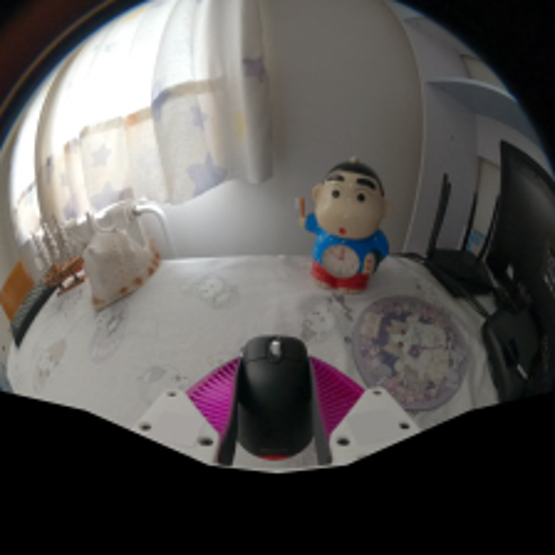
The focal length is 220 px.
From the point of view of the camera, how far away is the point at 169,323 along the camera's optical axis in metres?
0.338

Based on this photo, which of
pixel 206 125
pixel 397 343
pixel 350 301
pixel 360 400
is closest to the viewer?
pixel 360 400

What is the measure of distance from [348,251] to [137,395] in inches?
15.60

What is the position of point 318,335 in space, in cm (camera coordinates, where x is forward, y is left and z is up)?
(31.6, -6.1, -8.9)

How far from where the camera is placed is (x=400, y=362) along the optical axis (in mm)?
262

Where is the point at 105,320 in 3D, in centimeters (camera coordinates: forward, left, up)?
(32.9, 35.3, -9.0)

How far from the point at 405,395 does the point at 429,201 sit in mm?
609

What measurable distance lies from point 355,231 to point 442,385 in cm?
27.2

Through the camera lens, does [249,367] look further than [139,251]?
No

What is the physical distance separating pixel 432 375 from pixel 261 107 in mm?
634

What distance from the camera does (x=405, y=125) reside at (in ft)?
1.434

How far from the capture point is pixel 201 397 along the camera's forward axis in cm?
9.4

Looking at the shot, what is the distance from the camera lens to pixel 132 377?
0.813ft

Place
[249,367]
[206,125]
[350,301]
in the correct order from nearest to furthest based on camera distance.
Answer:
1. [249,367]
2. [350,301]
3. [206,125]

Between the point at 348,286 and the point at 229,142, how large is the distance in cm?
48.8

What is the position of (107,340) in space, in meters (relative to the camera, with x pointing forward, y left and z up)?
(0.293, 0.316, -0.119)

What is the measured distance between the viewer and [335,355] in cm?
28.8

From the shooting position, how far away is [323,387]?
10.9 centimetres

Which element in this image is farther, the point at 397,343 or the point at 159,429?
the point at 397,343

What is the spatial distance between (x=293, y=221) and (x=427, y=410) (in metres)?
0.634

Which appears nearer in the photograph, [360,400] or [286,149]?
[360,400]

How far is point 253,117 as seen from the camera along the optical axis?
16.09 inches

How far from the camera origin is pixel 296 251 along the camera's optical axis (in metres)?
0.759
